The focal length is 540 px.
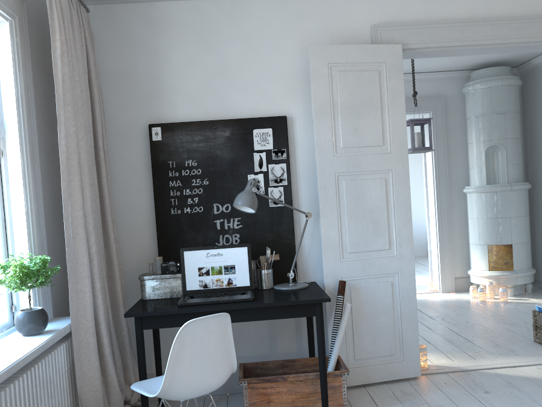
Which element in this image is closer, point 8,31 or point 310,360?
point 8,31

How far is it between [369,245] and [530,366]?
1.52 meters

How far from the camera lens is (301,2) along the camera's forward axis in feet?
12.4

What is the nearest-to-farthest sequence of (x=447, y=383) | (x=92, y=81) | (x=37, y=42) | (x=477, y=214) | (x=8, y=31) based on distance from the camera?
(x=8, y=31) → (x=37, y=42) → (x=92, y=81) → (x=447, y=383) → (x=477, y=214)

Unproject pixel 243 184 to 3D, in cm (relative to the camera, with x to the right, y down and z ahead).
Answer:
(-19, -13, 371)

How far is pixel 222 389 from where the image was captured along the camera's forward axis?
12.3 ft

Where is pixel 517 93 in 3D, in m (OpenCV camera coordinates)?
(2.94, -1.31, 6.46)

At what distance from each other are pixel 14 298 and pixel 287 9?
255cm

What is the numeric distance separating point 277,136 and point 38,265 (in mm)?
1786

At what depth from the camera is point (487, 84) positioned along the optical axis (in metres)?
6.39

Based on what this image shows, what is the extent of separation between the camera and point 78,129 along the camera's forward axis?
3003mm

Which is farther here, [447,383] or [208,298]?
[447,383]

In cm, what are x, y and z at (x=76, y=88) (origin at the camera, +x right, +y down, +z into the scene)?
(-109, -64, 303)

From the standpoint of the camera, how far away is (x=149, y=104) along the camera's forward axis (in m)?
3.73

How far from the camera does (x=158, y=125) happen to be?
3.68 metres

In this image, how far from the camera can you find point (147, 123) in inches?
147

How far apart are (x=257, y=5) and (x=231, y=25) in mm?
230

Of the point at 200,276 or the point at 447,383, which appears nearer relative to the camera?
the point at 200,276

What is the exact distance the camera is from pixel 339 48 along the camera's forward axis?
12.0 feet

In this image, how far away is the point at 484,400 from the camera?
10.9ft

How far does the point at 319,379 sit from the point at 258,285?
0.73 meters

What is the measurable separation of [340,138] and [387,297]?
115cm

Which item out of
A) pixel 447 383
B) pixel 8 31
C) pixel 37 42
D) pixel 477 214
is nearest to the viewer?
pixel 8 31
